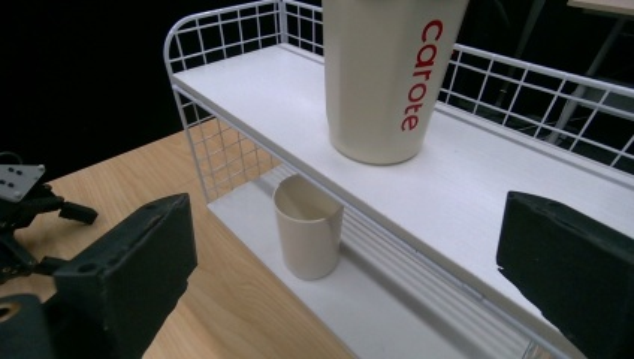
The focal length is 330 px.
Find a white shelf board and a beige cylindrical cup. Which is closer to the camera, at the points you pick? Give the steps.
White shelf board: at (434, 196), depth ~ 19.9 cm
Beige cylindrical cup: at (308, 213), depth ~ 37.3 cm
Depths: 19.9 < 37.3
Answer: white shelf board
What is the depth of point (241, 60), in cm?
36.8
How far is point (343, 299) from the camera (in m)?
0.34
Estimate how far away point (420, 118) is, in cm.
20.2
